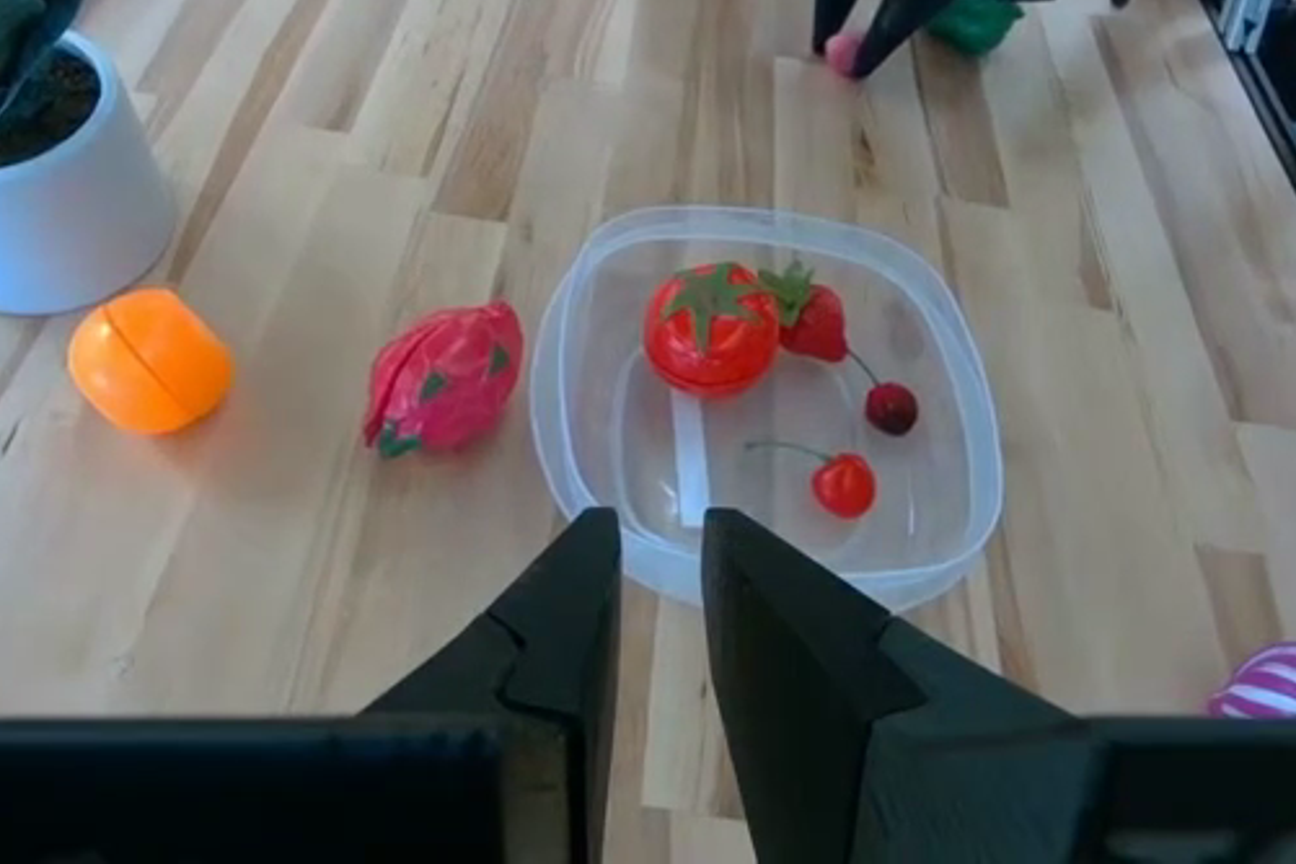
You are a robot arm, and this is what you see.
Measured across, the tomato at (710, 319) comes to 0.05 m.
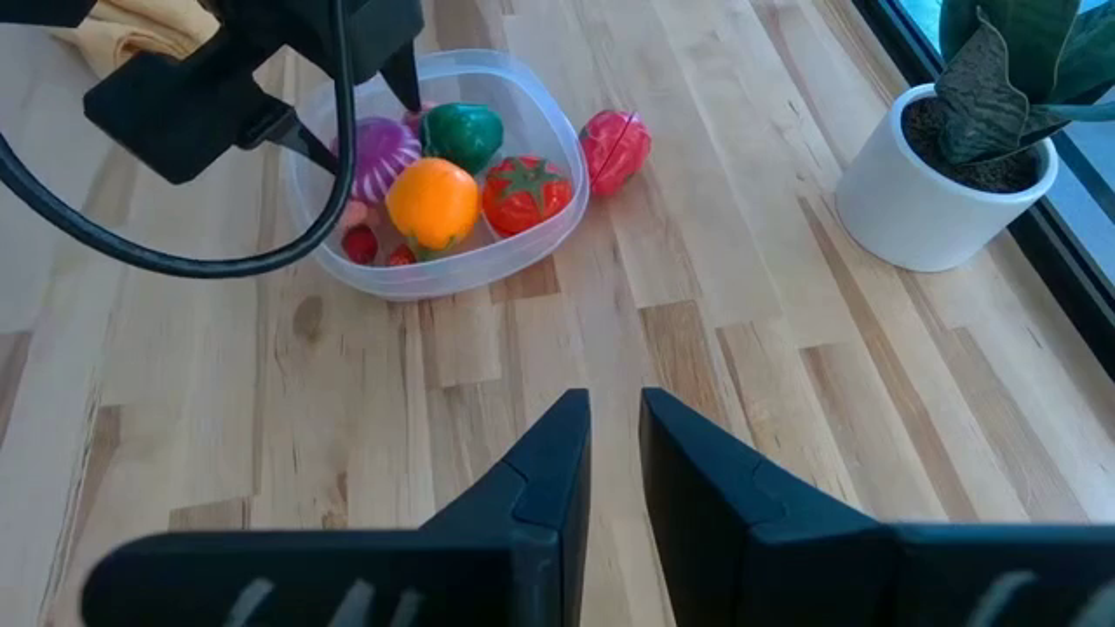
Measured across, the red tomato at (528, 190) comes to 0.05 m.
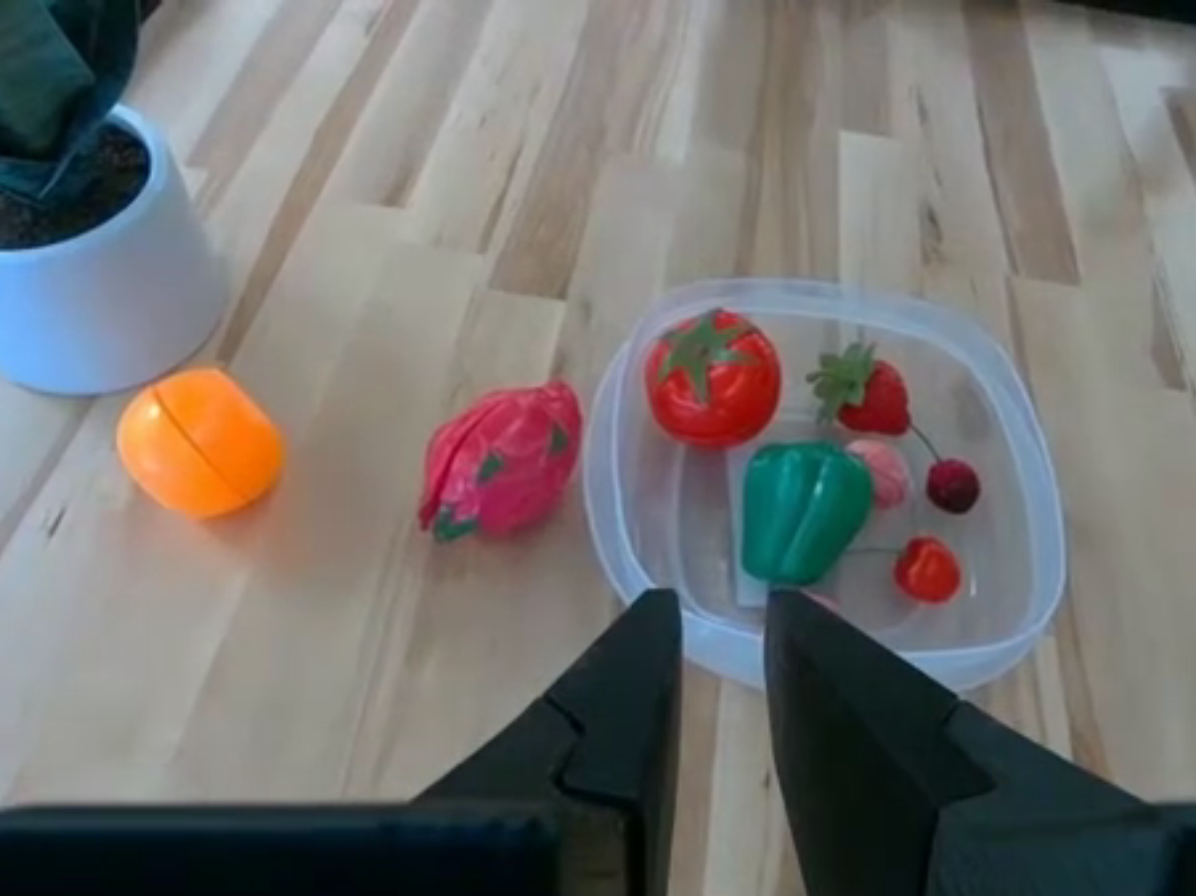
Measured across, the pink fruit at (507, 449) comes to 0.06 m.
